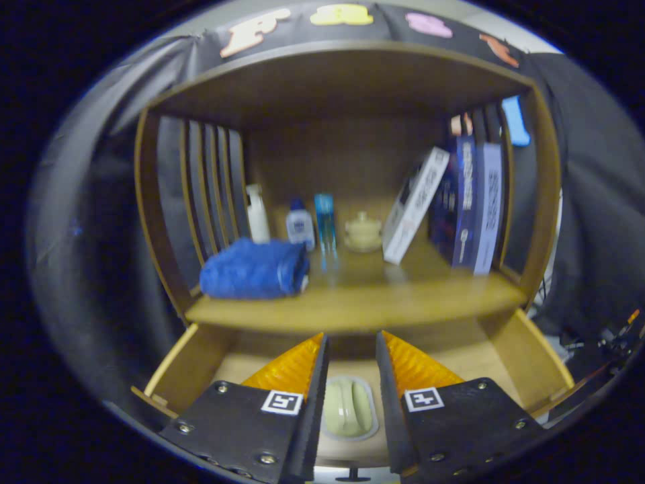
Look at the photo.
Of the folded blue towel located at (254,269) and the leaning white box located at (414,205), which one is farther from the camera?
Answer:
the leaning white box
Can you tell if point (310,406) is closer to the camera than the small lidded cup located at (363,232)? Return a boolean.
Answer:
true
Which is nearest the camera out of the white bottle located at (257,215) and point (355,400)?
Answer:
point (355,400)
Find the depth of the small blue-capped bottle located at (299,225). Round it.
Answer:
49 cm
